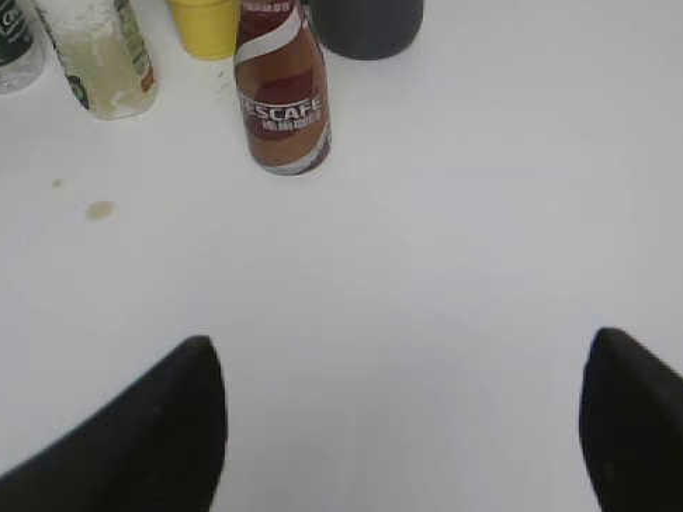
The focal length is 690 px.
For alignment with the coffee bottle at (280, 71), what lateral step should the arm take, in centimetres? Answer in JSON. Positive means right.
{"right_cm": -6.8}

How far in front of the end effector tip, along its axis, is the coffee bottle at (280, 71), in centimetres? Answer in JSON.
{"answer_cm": 30.5}

